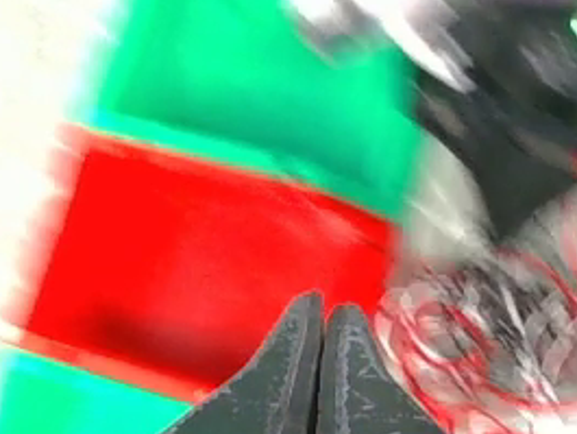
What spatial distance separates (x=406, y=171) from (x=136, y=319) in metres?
0.190

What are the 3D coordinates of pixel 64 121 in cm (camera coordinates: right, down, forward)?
(-14.5, -6.3, 57.2)

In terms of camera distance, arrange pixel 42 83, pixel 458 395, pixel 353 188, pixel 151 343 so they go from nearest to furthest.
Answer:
pixel 353 188
pixel 458 395
pixel 151 343
pixel 42 83

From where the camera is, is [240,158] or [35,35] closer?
[240,158]

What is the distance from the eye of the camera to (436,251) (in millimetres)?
501

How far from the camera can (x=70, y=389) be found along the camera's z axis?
518mm

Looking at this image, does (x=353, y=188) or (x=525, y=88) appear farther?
(x=353, y=188)

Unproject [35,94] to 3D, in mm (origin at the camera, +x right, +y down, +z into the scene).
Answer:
(-166, -81, 580)

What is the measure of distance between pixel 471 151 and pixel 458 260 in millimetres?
114

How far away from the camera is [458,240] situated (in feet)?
1.636

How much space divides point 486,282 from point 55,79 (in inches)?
12.23

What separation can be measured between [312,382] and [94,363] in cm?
36.8

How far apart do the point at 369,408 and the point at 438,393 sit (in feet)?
1.336

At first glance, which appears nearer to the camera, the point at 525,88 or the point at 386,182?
the point at 525,88

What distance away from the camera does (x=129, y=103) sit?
1.624 feet

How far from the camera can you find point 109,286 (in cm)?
52.6

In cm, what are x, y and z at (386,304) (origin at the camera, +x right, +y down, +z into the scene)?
(5.8, 5.1, 49.9)

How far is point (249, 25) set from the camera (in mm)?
550

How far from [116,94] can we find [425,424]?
418mm

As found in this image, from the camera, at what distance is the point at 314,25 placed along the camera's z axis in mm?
364

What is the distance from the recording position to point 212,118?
544mm

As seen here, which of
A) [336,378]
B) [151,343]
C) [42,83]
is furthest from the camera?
[42,83]

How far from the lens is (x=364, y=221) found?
0.460 metres
